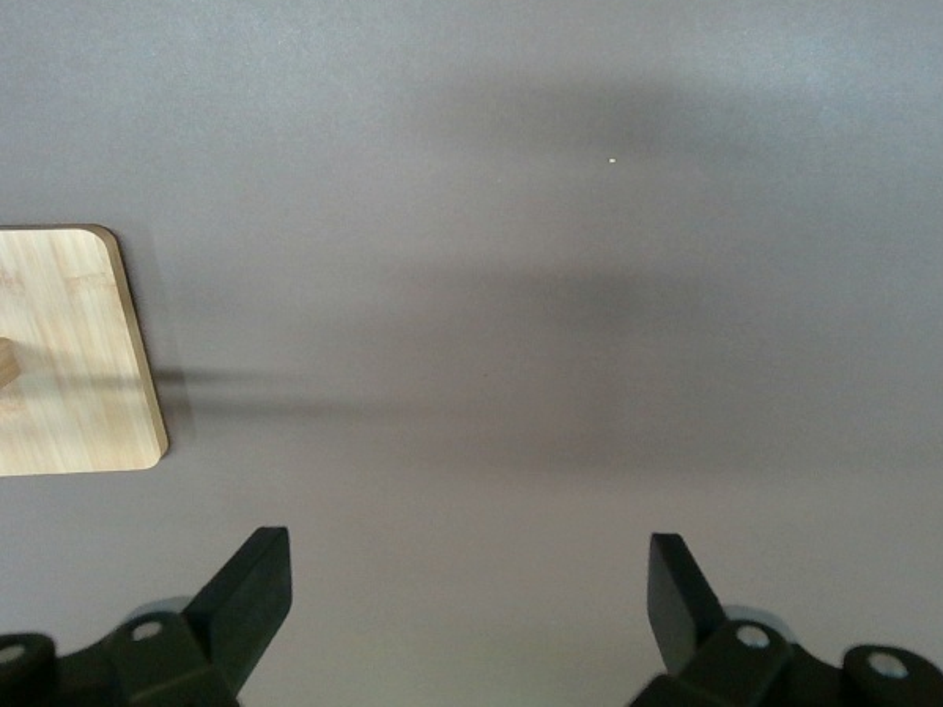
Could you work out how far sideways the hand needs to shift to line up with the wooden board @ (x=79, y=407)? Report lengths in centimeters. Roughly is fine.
left 26cm
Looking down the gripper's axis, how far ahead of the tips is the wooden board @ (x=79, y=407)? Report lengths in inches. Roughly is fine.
about 8in
